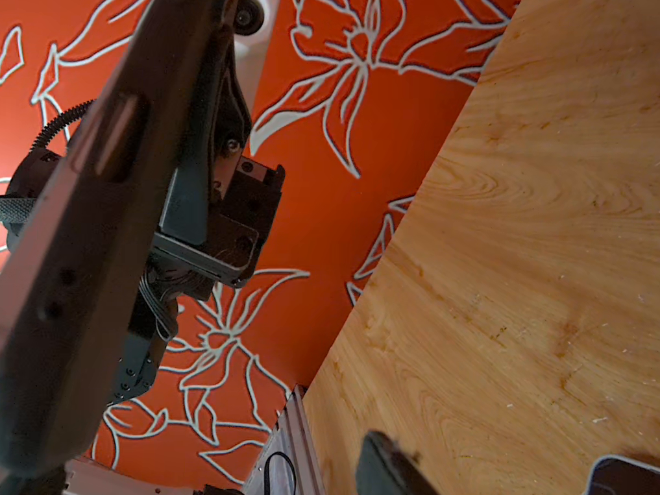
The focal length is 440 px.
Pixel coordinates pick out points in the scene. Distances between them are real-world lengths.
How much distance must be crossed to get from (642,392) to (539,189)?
19.0 cm

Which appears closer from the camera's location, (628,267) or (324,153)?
(628,267)

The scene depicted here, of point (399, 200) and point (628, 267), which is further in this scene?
point (399, 200)

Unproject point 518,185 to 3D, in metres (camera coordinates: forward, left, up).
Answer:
(0.485, -0.173, 0.059)

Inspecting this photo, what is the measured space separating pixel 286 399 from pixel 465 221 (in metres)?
0.412

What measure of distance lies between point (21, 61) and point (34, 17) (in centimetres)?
6.4

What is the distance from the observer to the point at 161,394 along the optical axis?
713 mm

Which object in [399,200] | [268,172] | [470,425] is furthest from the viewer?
[399,200]

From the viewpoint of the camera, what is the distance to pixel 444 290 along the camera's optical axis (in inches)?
20.24

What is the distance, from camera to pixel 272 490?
2.158ft

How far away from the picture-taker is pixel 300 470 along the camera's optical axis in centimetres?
61.8

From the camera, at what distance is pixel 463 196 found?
1.831 ft

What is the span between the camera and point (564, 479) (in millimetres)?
330

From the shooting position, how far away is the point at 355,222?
718mm

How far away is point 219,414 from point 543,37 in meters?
0.672

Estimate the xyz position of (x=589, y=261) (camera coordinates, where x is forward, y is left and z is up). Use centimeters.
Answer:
(38.0, -17.8, -0.7)

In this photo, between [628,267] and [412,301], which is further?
[412,301]

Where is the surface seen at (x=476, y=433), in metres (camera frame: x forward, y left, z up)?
(0.401, -0.106, -0.134)

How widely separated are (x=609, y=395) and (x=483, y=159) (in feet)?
0.952

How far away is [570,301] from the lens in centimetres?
38.1

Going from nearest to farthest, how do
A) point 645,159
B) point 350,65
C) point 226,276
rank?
point 226,276 < point 645,159 < point 350,65

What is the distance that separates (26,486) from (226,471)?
78.2cm

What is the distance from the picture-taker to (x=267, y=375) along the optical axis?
2.445 feet
